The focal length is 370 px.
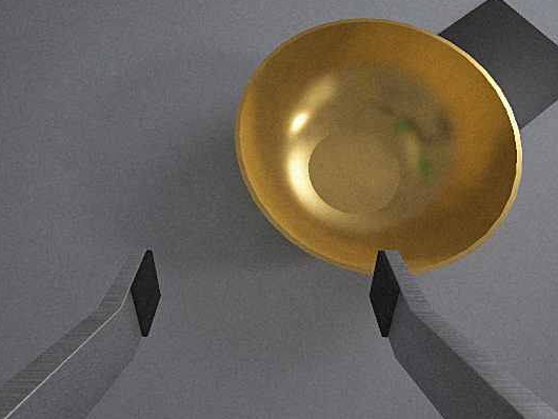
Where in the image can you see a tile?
(516,58)

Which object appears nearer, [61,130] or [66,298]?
[66,298]

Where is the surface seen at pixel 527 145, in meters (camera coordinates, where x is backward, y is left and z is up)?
(-0.303, -0.196, 0.051)

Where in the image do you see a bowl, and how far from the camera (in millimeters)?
(378, 145), 293 millimeters

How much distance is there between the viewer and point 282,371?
247mm

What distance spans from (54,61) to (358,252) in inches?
11.54

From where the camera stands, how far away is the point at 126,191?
27.8 cm

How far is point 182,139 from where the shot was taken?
29.2 cm

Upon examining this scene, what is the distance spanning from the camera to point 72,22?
0.320 metres

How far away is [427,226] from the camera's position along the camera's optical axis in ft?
0.844

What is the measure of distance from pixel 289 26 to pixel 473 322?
0.276 m

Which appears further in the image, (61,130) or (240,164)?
(61,130)

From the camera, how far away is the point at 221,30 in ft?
1.063

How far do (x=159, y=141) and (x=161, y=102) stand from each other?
35 millimetres

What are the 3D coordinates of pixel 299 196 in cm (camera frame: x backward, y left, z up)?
(-27.5, -1.5, 1.0)

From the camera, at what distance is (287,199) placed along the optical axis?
26.5 centimetres

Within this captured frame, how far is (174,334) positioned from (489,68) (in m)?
0.327

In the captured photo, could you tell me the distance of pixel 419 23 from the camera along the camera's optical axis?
1.096 ft

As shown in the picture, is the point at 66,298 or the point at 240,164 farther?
the point at 66,298
